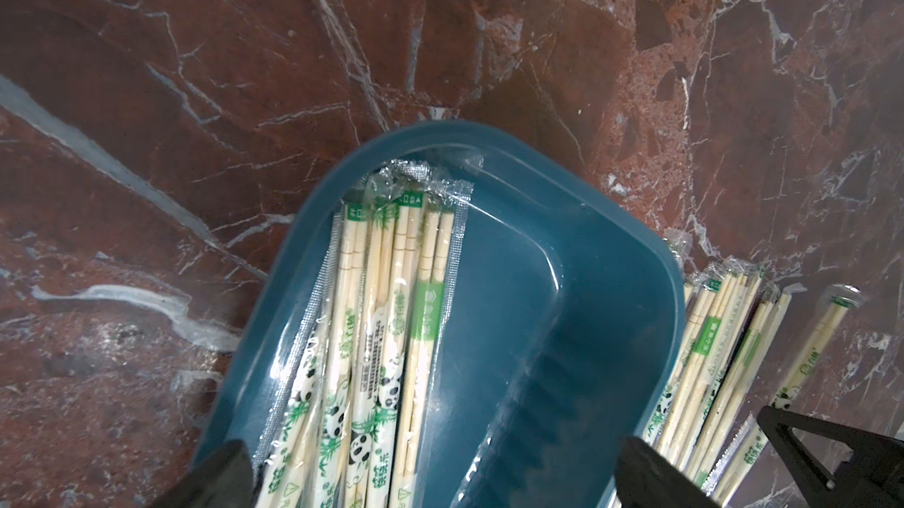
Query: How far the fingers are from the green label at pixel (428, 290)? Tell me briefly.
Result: It's 76 millimeters.
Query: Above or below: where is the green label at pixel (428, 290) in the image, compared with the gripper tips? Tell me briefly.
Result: In the image, the green label at pixel (428, 290) is above the gripper tips.
